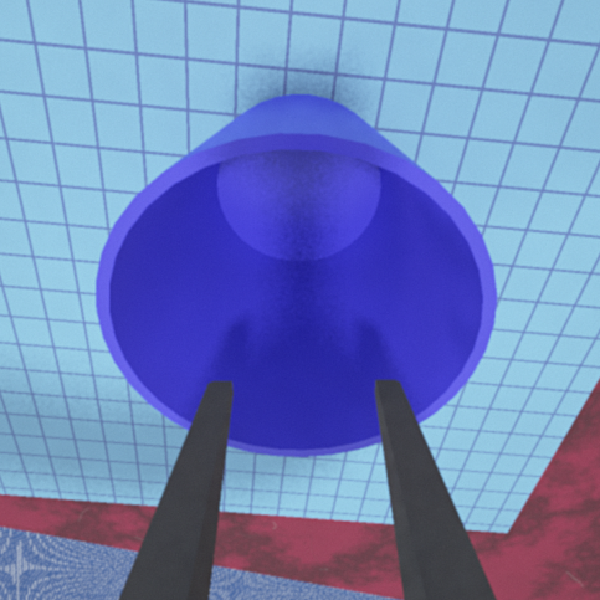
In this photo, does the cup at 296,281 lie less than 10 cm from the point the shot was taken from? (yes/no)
no
